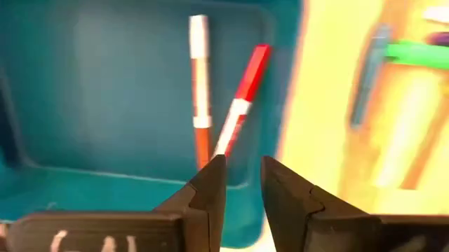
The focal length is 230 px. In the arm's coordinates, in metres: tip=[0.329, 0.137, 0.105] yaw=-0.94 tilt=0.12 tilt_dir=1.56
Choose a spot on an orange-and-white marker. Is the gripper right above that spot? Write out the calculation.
Orange-and-white marker: at (200, 83)
Spot straight below the gripper: (248, 119)
Offset right in the image ≈ -0.040 m
Offset up in the image ≈ 0.032 m
Image right, in the arm's axes = (cos(yaw), sin(yaw)) = (cos(-0.94), sin(-0.94)) = (0.590, -0.808)
Image up, in the arm's axes = (-sin(yaw), cos(yaw)) = (0.808, 0.590)
Move = offset right × image right + offset up × image up = -0.040 × (0.590, -0.808) + 0.032 × (0.808, 0.590) = (0.002, 0.051) m
New position = tip + move = (0.329, 0.137) + (0.002, 0.051) = (0.331, 0.188) m
Distance to move = √(0.002² + 0.051²) = 0.051 m
Lined up (within 0.02 m)? 0.051 ≥ 0.02, so no
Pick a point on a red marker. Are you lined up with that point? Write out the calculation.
Red marker: at (241, 98)
Spot straight below the gripper: (248, 119)
Offset right in the image ≈ -0.005 m
Offset up in the image ≈ 0.020 m
Image right, in the arm's axes = (cos(yaw), sin(yaw)) = (cos(-0.94), sin(-0.94)) = (0.590, -0.808)
Image up, in the arm's axes = (-sin(yaw), cos(yaw)) = (0.808, 0.590)
Move = offset right × image right + offset up × image up = -0.005 × (0.590, -0.808) + 0.020 × (0.808, 0.590) = (0.013, 0.016) m
New position = tip + move = (0.329, 0.137) + (0.013, 0.016) = (0.342, 0.153) m
Distance to move = √(0.013² + 0.016²) = 0.021 m
Lined up (within 0.02 m)? 0.021 ≥ 0.02, so no
